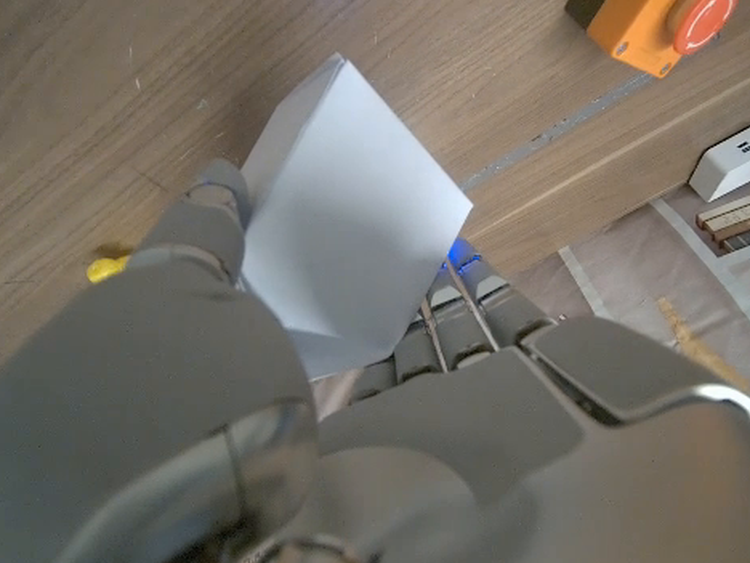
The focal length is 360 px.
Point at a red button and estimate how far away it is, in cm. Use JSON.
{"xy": [709, 18], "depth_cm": 22.6}
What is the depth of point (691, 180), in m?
0.55
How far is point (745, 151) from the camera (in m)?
0.48
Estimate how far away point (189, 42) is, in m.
0.22
